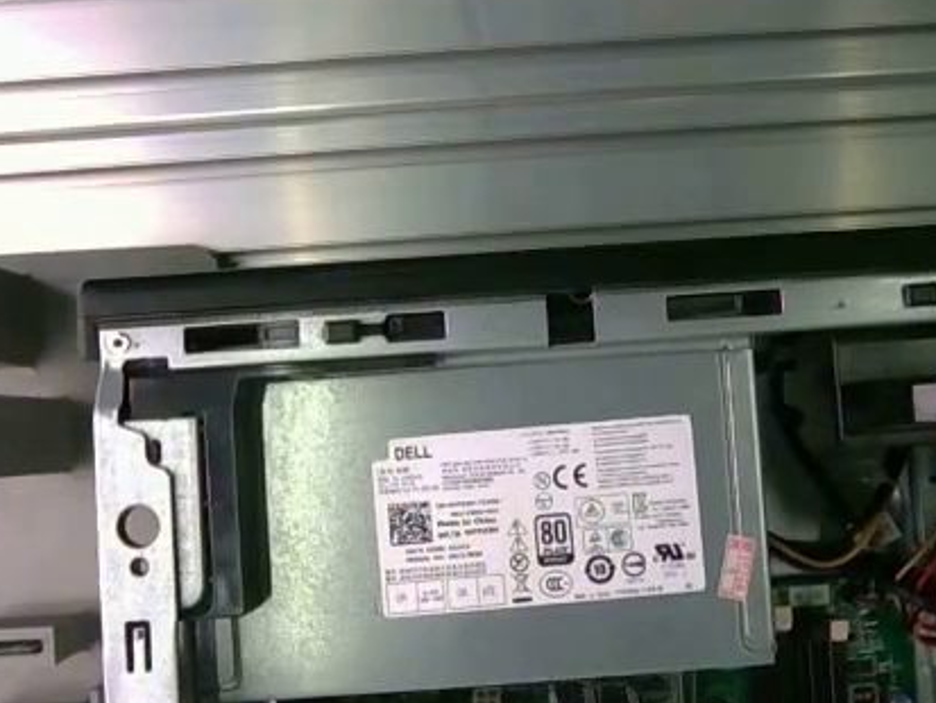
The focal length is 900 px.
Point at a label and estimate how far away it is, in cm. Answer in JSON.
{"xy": [558, 513], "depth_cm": 21.5}
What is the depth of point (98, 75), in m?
0.380
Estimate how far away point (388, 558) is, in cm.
21.4
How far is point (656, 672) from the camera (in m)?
0.215
